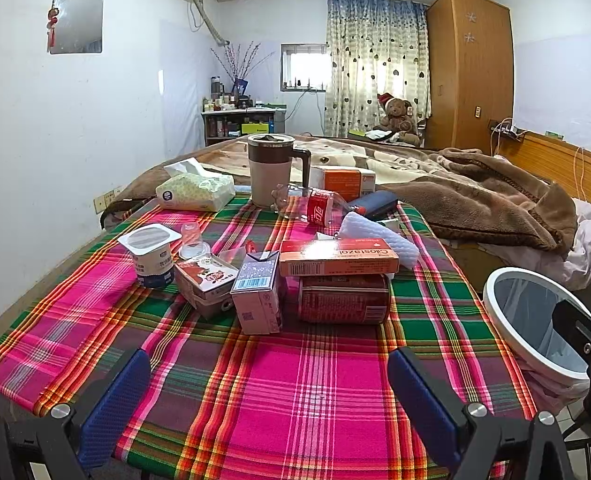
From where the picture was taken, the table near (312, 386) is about 206 mm away.
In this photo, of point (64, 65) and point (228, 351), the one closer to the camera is point (228, 351).
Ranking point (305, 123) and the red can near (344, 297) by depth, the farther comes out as point (305, 123).
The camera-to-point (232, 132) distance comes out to 2529 mm.
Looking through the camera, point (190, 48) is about 1976 mm away.
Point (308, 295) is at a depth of 252 mm.
